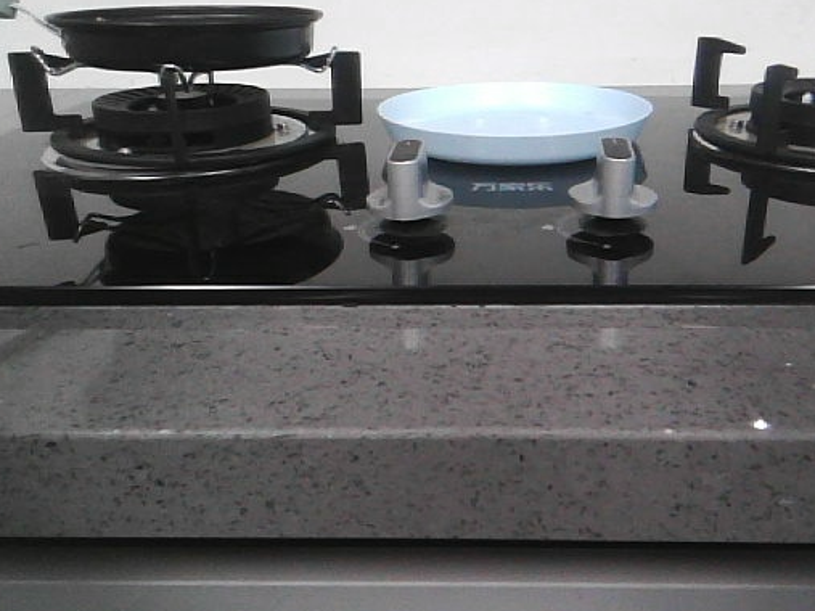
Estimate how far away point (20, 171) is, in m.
0.83
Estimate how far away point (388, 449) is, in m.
0.24
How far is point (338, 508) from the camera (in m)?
0.24
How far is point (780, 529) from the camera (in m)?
0.24
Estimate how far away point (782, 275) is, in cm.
85.5
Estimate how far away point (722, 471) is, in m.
0.24
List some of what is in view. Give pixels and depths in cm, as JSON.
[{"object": "black glass gas cooktop", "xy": [510, 235], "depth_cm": 84.8}]
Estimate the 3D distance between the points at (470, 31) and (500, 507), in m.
0.62
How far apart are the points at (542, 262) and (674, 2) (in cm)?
29.0
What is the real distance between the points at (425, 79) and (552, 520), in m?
0.62
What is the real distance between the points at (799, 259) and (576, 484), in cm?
69.1
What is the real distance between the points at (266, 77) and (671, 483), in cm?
68.0
